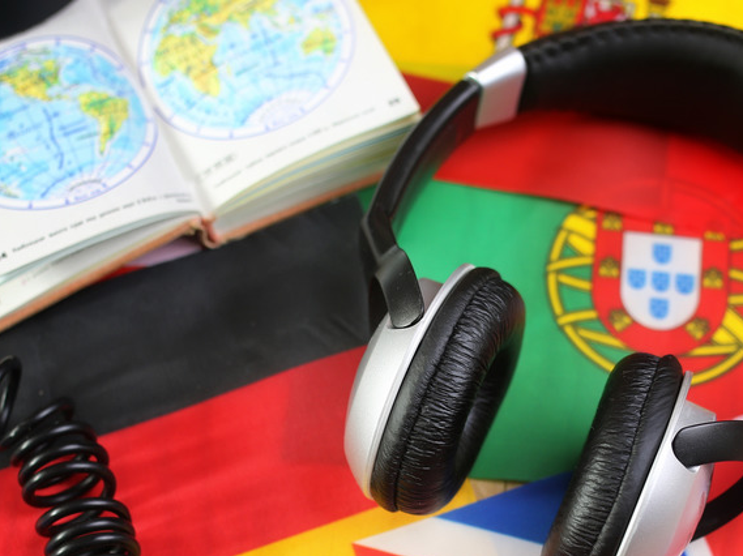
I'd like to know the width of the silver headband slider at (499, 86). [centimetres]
2 centimetres

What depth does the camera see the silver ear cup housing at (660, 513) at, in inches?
14 inches

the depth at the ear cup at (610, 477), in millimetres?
358 millimetres

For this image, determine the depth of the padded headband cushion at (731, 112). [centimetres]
46 centimetres

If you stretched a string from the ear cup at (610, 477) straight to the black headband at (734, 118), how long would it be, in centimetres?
17 centimetres

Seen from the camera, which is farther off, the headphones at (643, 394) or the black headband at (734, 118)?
The black headband

